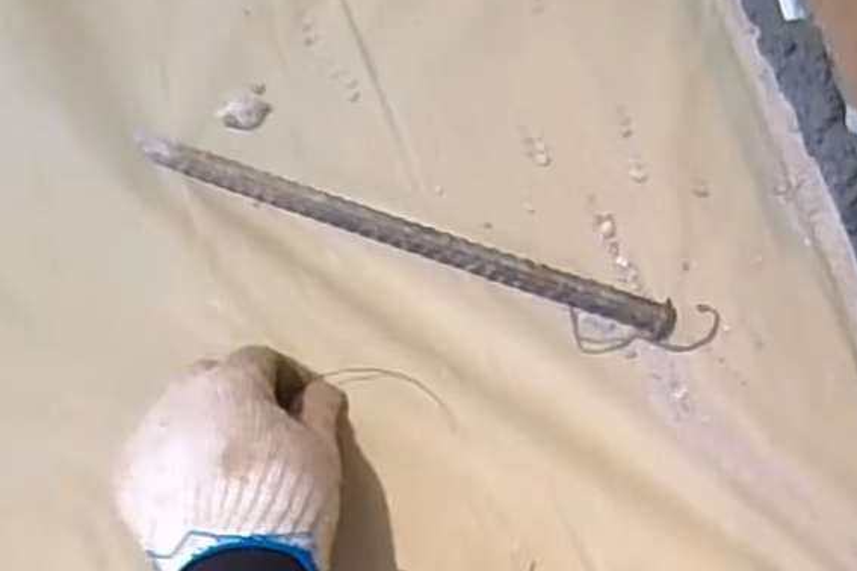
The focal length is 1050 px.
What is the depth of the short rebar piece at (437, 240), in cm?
59.8
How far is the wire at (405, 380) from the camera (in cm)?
57.5
